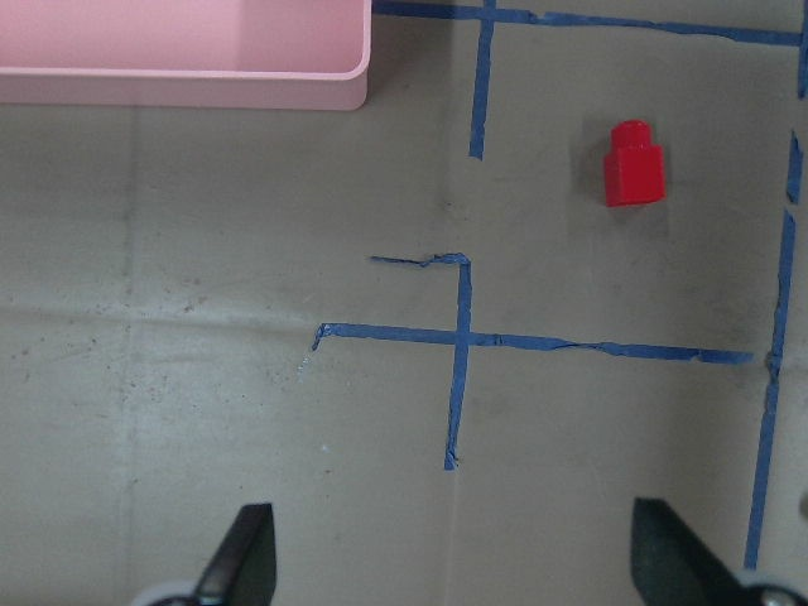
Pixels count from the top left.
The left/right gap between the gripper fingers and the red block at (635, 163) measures 14.5 cm right.
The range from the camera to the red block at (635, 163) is 40.3 cm.
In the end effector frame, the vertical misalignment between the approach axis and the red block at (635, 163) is 12.6 cm up.
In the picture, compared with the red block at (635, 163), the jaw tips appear lower.
